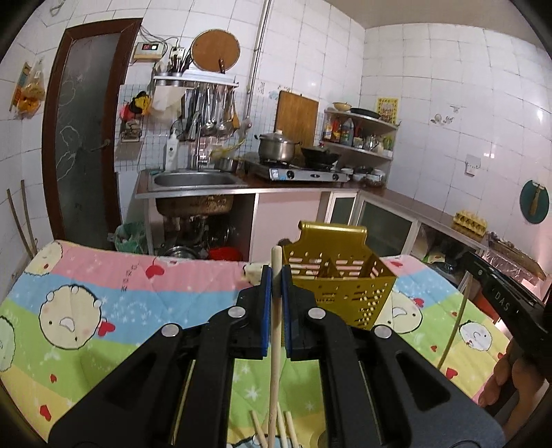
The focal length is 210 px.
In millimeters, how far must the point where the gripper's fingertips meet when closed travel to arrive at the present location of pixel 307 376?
195

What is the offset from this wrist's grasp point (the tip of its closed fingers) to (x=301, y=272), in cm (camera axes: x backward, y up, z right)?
(-18.2, -4.4, 3.9)

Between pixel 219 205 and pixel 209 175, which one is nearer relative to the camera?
pixel 219 205

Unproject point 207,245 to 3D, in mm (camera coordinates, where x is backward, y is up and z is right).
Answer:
(-1436, -182, -475)

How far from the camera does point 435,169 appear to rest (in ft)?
4.831

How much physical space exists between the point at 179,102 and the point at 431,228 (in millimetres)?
1908

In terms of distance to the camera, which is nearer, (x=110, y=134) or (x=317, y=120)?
(x=110, y=134)

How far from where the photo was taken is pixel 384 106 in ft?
5.862

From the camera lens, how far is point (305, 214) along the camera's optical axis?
57.08 inches

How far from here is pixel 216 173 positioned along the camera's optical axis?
1.302 metres

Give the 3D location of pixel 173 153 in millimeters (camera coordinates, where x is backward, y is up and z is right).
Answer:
(-1235, 432, -672)

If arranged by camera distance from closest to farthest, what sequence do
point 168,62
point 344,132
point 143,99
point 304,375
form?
point 304,375, point 143,99, point 168,62, point 344,132

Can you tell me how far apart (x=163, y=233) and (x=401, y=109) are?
2422 millimetres

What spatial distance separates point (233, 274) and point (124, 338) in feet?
0.771

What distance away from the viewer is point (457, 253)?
3.770ft

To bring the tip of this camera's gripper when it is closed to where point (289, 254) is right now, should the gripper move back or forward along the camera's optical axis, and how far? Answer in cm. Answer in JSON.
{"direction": "forward", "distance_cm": 16.7}

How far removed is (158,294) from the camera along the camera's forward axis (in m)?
0.305

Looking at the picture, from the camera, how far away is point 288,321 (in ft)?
0.246

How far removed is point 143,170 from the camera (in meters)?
1.199

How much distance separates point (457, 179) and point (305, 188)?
1.379 m

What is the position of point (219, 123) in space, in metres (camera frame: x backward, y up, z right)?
(-1.317, 0.657, -0.383)

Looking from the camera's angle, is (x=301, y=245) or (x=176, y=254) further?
(x=176, y=254)

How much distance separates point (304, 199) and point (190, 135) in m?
0.801

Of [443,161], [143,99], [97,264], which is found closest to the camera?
[97,264]

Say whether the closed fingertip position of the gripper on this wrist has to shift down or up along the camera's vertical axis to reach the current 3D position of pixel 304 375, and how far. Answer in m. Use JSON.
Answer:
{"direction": "down", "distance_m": 0.167}

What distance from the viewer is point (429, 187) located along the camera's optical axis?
1.551 meters

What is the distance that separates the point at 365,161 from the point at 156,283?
2.213 m
